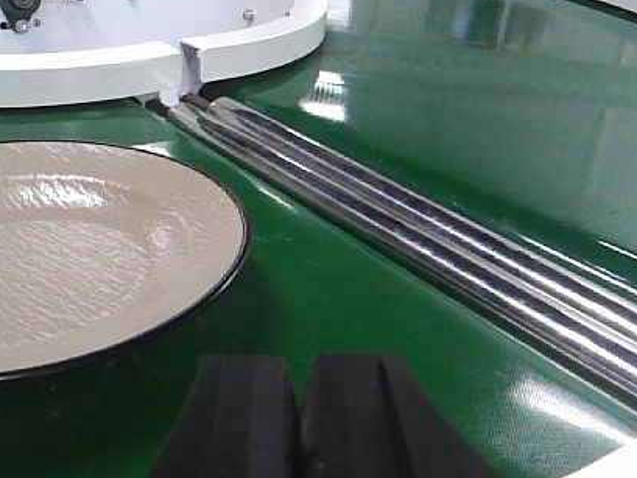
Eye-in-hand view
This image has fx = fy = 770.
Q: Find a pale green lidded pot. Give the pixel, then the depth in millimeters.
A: I'd need a view that shows the pale green lidded pot, and this one doesn't.
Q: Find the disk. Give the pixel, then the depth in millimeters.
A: (x=7, y=256), 383 millimetres
